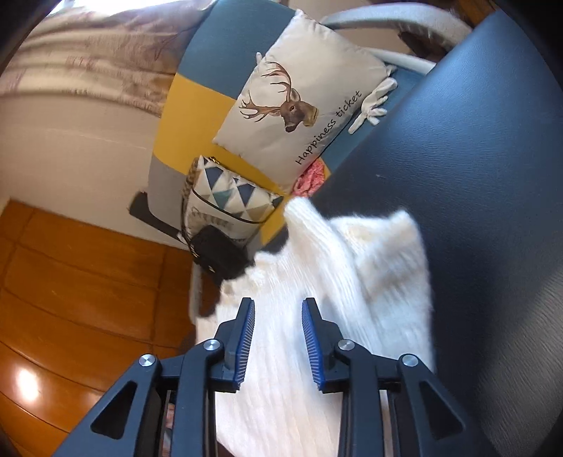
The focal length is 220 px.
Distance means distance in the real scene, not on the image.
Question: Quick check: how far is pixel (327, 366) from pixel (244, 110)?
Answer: 641 mm

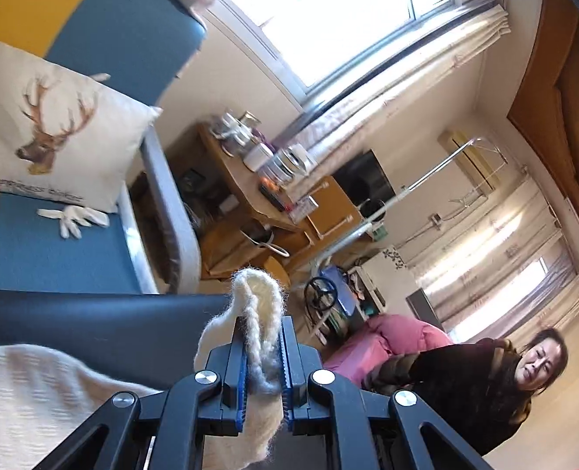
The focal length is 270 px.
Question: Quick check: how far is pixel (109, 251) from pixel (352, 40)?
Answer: 1561 mm

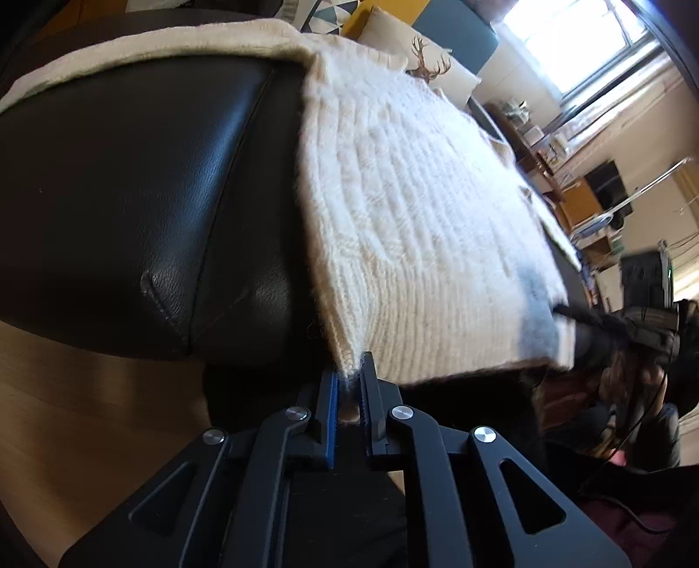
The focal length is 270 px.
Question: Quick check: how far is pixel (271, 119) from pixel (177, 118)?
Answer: 66 mm

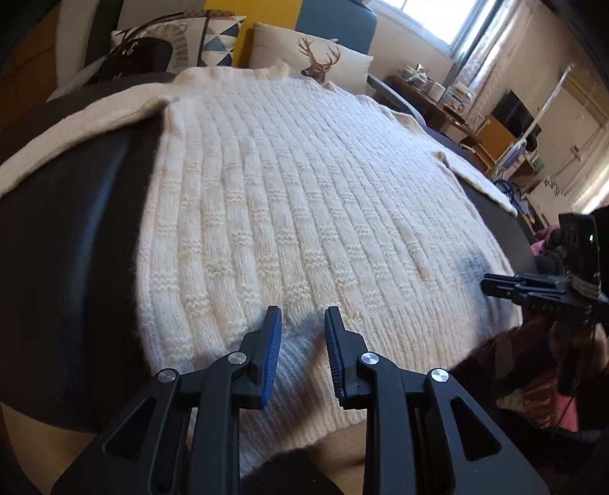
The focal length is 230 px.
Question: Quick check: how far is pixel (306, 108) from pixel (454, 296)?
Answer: 312 mm

